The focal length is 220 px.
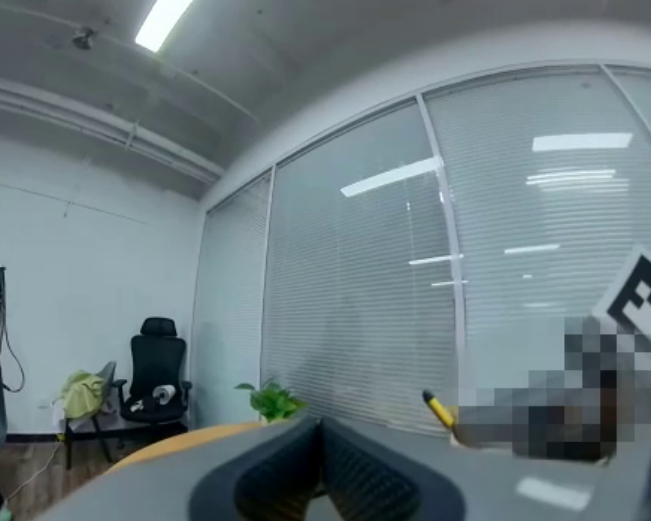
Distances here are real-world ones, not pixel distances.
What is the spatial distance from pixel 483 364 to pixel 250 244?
5.208 feet

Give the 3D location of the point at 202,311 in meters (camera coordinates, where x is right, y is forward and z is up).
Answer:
(-1.131, 1.851, -0.436)

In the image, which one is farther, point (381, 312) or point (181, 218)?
point (181, 218)

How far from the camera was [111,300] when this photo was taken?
1.535 meters

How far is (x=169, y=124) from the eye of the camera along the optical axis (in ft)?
6.834

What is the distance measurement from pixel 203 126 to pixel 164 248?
1591 millimetres

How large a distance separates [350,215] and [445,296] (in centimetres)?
62.7

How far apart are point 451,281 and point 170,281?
7.896 feet

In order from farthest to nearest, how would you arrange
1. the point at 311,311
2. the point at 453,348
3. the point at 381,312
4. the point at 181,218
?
the point at 181,218 > the point at 311,311 > the point at 381,312 > the point at 453,348

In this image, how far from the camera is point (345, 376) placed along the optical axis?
37.10 inches

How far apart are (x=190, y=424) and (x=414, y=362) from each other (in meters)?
2.174

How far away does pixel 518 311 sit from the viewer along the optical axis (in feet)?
2.169

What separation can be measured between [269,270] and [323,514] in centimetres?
131.8

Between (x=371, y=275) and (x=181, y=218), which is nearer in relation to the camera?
(x=371, y=275)

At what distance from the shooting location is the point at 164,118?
2.035 meters

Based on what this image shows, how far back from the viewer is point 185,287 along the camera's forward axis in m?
2.137

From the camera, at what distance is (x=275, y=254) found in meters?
1.454

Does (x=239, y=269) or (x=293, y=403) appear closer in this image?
(x=293, y=403)

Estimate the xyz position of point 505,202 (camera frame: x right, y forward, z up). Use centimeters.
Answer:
(71.8, 79.1, 26.1)

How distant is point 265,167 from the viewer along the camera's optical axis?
1.796 m

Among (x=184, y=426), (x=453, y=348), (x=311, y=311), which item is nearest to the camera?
(x=453, y=348)

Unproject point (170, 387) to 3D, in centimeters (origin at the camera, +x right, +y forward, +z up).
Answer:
(-135.5, 149.4, -105.9)

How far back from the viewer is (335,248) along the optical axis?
1.195m
